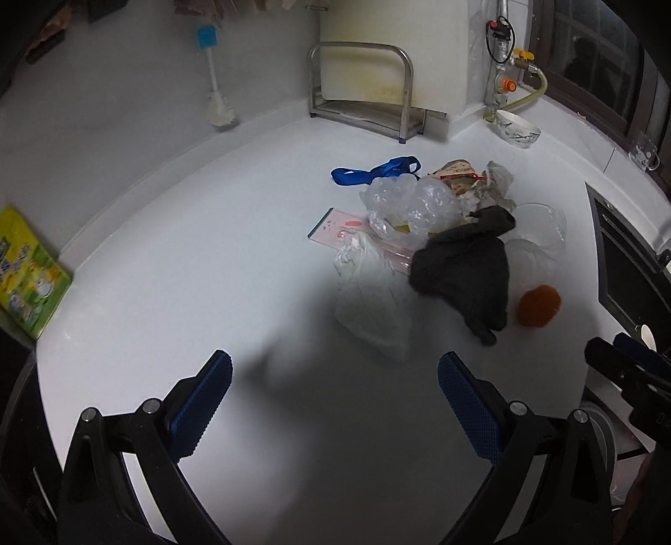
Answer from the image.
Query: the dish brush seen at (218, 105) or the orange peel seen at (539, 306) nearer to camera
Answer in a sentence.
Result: Measured from the camera, the closer of the dish brush seen at (218, 105) and the orange peel seen at (539, 306) is the orange peel.
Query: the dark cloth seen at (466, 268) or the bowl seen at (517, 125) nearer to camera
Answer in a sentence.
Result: Measured from the camera, the closer of the dark cloth seen at (466, 268) and the bowl seen at (517, 125) is the dark cloth.
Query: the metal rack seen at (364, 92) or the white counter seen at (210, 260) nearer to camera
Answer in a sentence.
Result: Measured from the camera, the closer of the metal rack seen at (364, 92) and the white counter seen at (210, 260) is the white counter.
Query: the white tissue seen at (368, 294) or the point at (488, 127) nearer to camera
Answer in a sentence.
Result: Measured from the camera, the closer of the white tissue seen at (368, 294) and the point at (488, 127) is the white tissue seen at (368, 294).
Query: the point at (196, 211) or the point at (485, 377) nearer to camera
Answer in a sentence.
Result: Measured from the camera, the closer of the point at (196, 211) and the point at (485, 377) is the point at (485, 377).
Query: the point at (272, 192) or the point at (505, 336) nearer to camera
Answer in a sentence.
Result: Measured from the camera, the closer of the point at (272, 192) and the point at (505, 336) is the point at (505, 336).
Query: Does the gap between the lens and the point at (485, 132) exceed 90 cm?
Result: no
